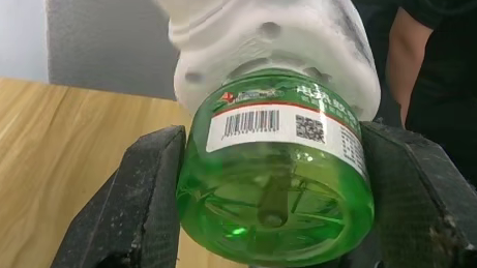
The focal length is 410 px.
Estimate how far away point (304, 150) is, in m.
0.076
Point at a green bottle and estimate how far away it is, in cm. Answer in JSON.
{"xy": [274, 190], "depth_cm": 8.0}
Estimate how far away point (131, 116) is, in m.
0.529
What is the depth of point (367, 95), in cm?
11.3
